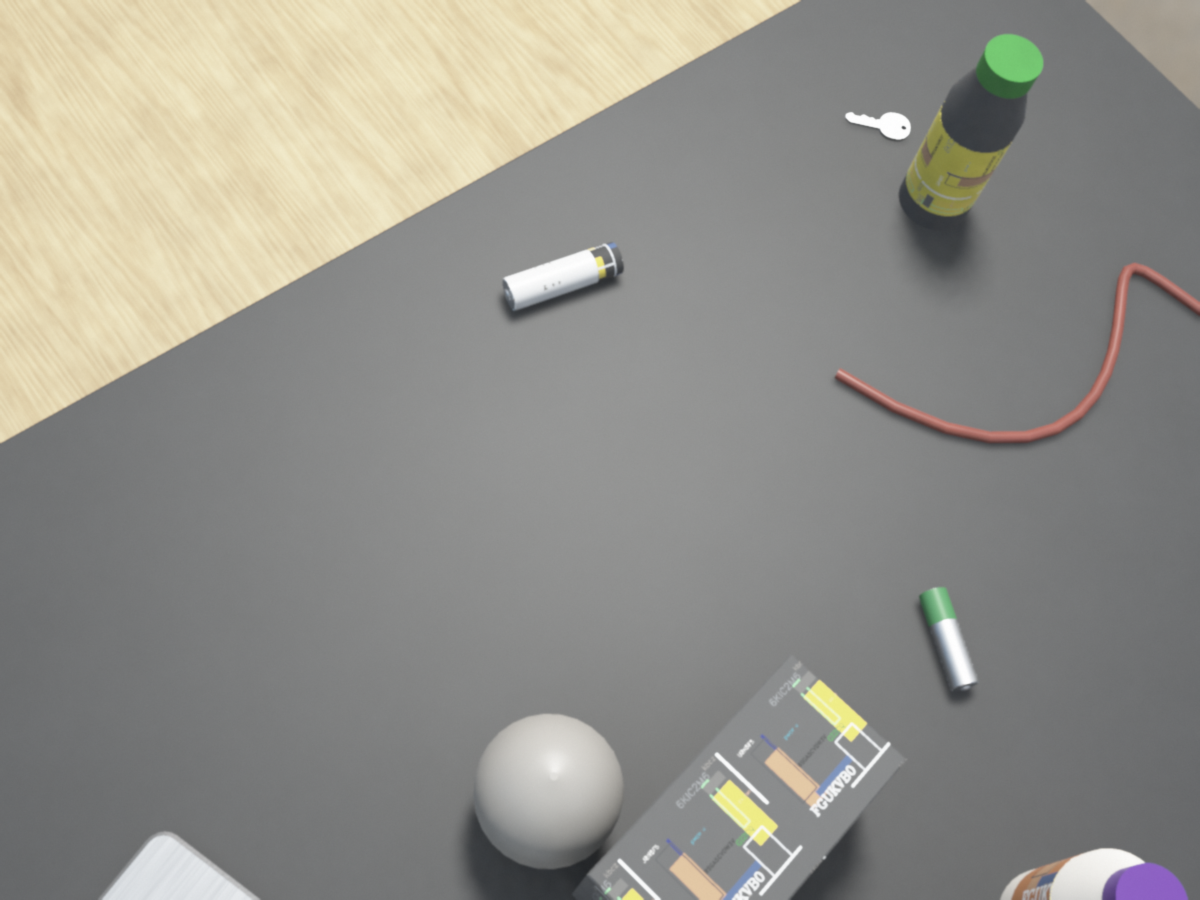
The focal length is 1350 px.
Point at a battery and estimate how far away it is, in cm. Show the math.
Pixel: (563, 276)
Endpoints: (505, 295), (621, 255)
Size in pixels = sqrt((621 - 505)**2 + (295 - 255)**2) = 123 px
Physical size ~ 6.8 cm
Depth = focal length * physical size / size in pixels = 1350 * 6.8 / 123 = 74.6 cm
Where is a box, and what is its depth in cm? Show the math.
Pixel: (754, 801)
Endpoints: (681, 773), (801, 883)
Size in pixels = sqrt((801 - 681)**2 + (883 - 773)**2) = 163 px
Physical size ~ 6.6 cm
Depth = focal length * physical size / size in pixels = 1350 * 6.6 / 163 = 54.7 cm
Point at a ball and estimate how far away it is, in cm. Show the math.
Pixel: (548, 791)
Endpoints: (548, 714), (548, 868)
Size in pixels = 868 - 714 = 154 px
Physical size ~ 6.5 cm
Depth = focal length * physical size / size in pixels = 1350 * 6.5 / 154 = 57.0 cm
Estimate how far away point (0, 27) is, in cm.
157.3
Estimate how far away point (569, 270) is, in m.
0.729
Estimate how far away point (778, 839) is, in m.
0.561
